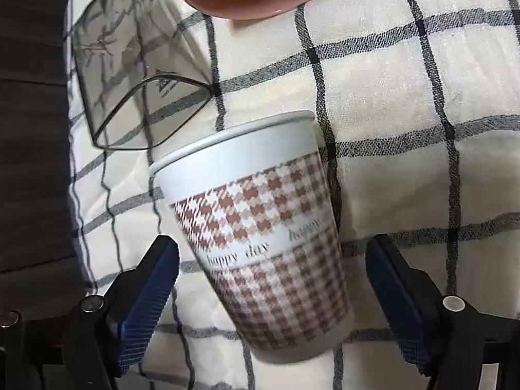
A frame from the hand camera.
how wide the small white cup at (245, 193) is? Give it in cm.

The physical width of the small white cup at (245, 193) comes out to 5.4 cm.

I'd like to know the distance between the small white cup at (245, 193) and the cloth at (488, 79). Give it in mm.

A string stretched from the small white cup at (245, 193) to the cloth at (488, 79) would measure 119 mm.

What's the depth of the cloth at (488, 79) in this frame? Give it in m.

The cloth at (488, 79) appears at a camera distance of 0.117 m.

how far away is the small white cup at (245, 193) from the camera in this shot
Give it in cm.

The small white cup at (245, 193) appears at a camera distance of 10.2 cm.

